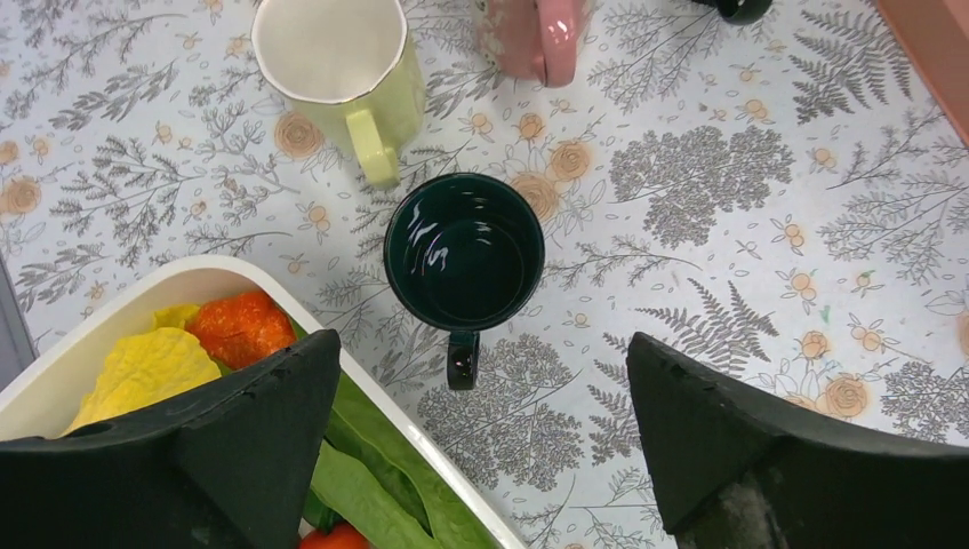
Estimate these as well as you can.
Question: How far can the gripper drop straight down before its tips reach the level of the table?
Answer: 199 millimetres

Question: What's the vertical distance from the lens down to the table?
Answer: 349 millimetres

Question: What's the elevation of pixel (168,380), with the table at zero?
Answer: 94 millimetres

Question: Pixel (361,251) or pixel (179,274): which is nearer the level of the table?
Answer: pixel (361,251)

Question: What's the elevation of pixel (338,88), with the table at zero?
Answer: 82 millimetres

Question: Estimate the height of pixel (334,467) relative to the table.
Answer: 72 millimetres

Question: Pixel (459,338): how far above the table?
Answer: 71 millimetres

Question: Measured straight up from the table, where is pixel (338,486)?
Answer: 68 millimetres

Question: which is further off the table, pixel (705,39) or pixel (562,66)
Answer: pixel (562,66)

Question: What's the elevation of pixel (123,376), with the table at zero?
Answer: 88 millimetres

